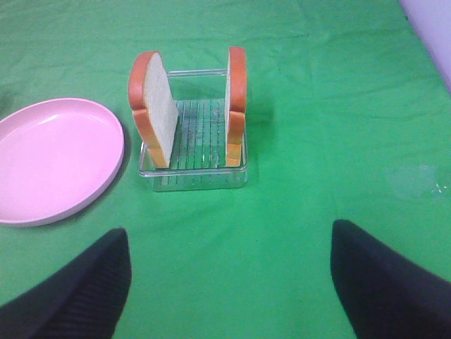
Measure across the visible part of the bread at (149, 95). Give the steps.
True size ≈ 13.6 cm
Endpoints: (138, 56), (169, 162)
Size in pixels = sqrt((169 - 138)^2 + (162 - 56)^2) = 110 px
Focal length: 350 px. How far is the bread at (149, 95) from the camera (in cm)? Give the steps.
Depth = focal length * true size / size in pixels = 350 * 13.6 / 110 = 43.3 cm
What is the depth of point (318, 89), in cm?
56.0
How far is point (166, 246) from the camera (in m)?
0.403
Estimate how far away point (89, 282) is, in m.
0.088
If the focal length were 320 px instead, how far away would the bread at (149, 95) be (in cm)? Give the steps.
Depth = focal length * true size / size in pixels = 320 * 13.6 / 110 = 39.6 cm
